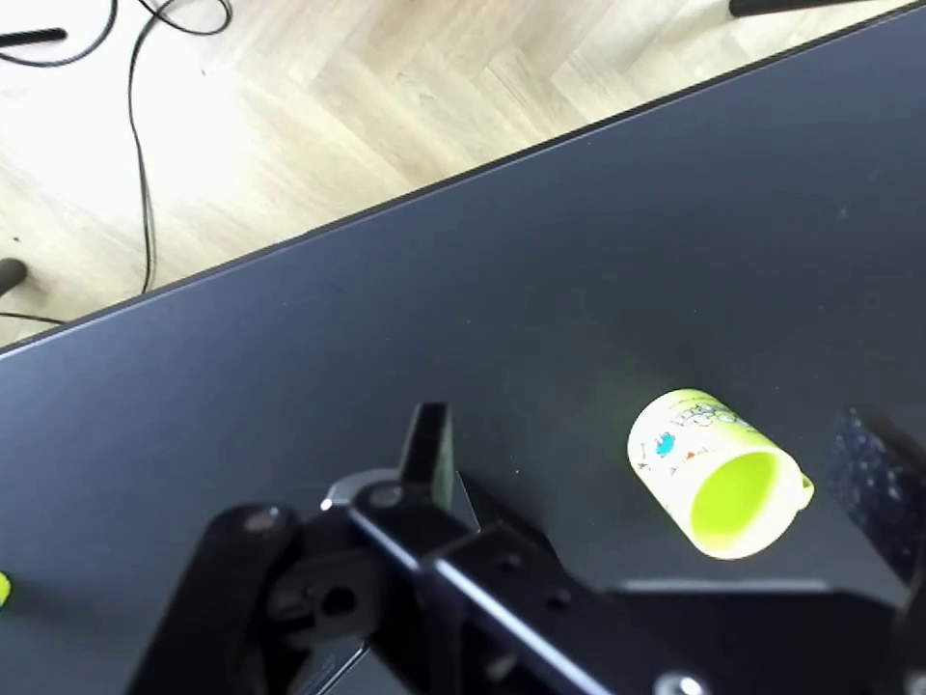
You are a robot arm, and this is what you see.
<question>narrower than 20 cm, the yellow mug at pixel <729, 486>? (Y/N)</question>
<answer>Y</answer>
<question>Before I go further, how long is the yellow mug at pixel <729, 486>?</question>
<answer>12.8 cm</answer>
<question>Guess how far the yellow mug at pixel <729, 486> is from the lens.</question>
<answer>51.0 cm</answer>
